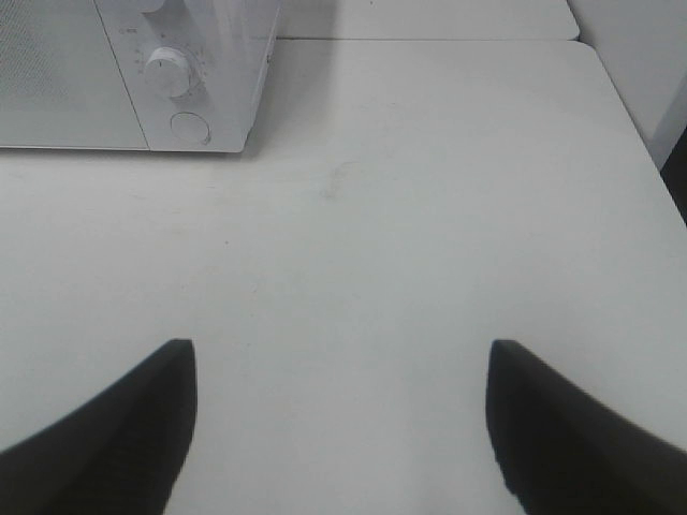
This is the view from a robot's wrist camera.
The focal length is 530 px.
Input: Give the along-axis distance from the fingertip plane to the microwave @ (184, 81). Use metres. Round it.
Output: 0.36 m
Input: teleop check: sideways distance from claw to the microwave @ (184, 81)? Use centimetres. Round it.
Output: 12 cm left
